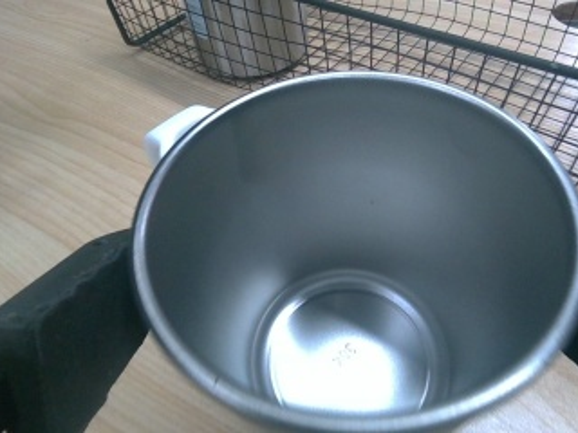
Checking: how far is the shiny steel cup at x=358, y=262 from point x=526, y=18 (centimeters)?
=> Roughly 30.1 centimetres
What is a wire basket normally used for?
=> holding or storing items
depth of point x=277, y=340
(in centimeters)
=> Roughly 11.5 centimetres
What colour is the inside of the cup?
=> silver grey
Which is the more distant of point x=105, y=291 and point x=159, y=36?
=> Point x=159, y=36
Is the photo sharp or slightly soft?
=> slightly soft and grainy
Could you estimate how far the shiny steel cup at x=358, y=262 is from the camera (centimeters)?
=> Roughly 12.0 centimetres
